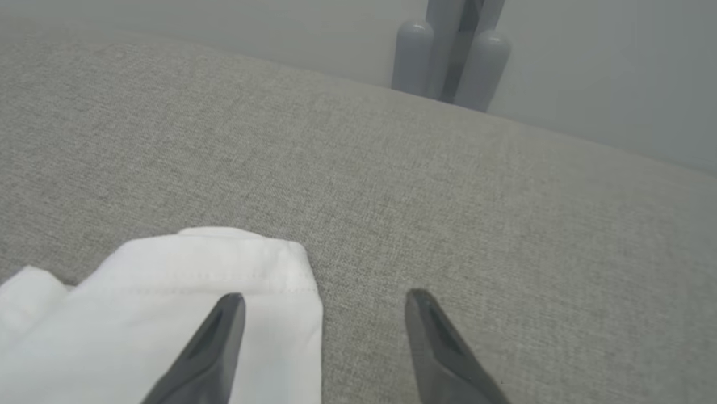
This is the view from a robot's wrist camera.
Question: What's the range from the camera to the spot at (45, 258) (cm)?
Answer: 12.8 cm, roughly.

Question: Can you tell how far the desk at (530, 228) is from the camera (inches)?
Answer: Approximately 6.3 in.

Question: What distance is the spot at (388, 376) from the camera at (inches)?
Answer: The depth is 4.7 in.

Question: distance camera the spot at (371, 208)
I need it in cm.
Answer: Its depth is about 15.7 cm.

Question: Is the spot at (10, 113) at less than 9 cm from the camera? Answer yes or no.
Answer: no

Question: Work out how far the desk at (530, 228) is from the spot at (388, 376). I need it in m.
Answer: I get 0.082 m.

